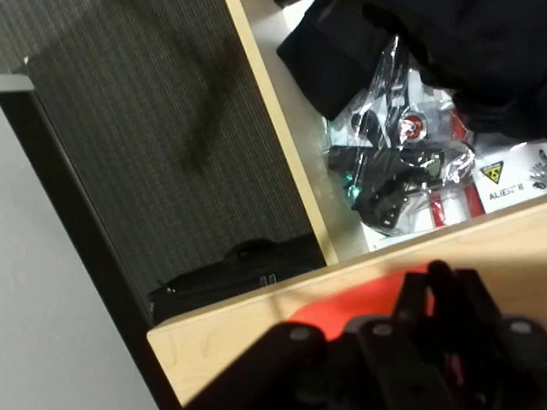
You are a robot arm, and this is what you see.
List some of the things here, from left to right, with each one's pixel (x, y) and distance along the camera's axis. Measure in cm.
- black bag: [251, 265], 106.0 cm
- clear plastic bag: [401, 143], 47.1 cm

